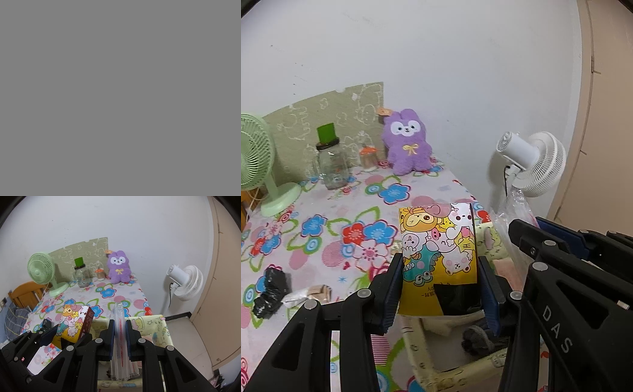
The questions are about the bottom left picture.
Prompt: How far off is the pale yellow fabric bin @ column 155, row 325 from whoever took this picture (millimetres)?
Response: The camera is 224 millimetres from the pale yellow fabric bin @ column 155, row 325.

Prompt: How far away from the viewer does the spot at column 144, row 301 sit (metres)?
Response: 0.403 metres.

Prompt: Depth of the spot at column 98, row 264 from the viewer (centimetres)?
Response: Approximately 61.8 centimetres.

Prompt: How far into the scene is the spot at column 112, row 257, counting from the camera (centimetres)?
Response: Somewhere near 53.6 centimetres.

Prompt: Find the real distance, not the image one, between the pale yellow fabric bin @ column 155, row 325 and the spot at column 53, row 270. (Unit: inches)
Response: Approximately 22.2 inches.

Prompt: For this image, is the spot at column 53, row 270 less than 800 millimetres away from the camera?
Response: yes

